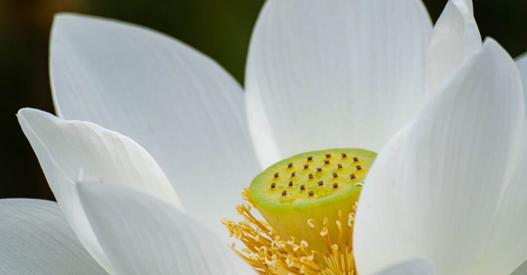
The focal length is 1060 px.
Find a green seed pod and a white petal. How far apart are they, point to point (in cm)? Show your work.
Green seed pod: pixel (313, 195), depth: about 25.4 cm
White petal: pixel (157, 106), depth: about 31.6 cm
Difference across the image: about 4.9 cm
Depth difference = 31.6 - 25.4 = 6.2 cm
Total distance = sqrt(difference across the image^2 + depth difference^2) = sqrt(4.9^2 + 6.2^2) = 7.9 cm
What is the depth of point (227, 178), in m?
0.312
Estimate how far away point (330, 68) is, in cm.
31.6
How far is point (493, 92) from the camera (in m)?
0.221
